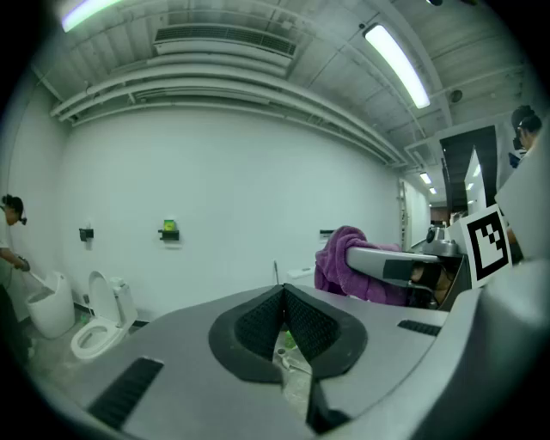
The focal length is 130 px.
I need to know if the point at (198, 205) is closer than 3 feet to the camera. Answer: Nope.
For the point at (223, 232) and the point at (275, 320), which is farther from the camera? Reply in plain English. Answer: The point at (223, 232), by depth.
How far back from the lens is the point at (217, 239), in feet? A rough figure will do. Reply in plain English. Answer: It's 4 feet away.
Is the point at (279, 212) located more distant from the camera compared to the point at (228, 196)? Answer: Yep.
Let me know the depth of the point at (259, 188). Measure in feet. A rough figure will do. Reply in plain English. Answer: The camera is 5 feet from the point at (259, 188).
Estimate the distance that separates the point at (275, 320) and the point at (279, 212). Measure in feet. A rough figure will do. Reply in plain English. Answer: Best guess: 5 feet.
